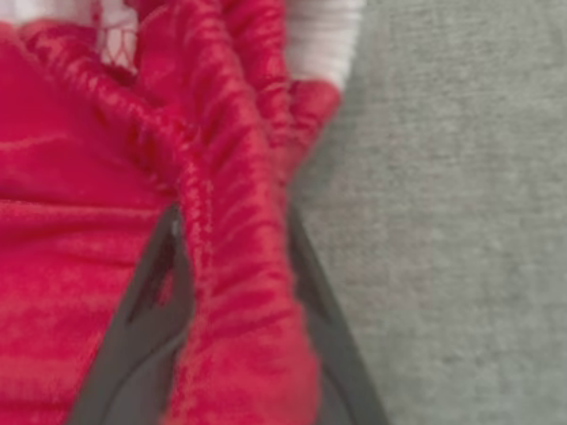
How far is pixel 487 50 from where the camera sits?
0.364ft

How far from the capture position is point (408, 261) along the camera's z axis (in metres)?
0.09

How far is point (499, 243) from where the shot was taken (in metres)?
0.09

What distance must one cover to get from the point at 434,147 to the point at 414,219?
1.3cm

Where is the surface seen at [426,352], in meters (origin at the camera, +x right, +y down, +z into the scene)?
(0.017, 0.017, 0.087)

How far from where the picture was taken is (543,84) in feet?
0.35

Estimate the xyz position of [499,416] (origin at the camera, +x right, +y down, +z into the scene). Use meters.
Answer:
(0.024, 0.023, 0.082)

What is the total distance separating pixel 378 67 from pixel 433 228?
3.2cm

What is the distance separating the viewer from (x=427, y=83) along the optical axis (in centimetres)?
10.9

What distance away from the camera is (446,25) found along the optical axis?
4.55 inches

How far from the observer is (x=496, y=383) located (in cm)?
8.4

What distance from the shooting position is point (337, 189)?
10.1cm
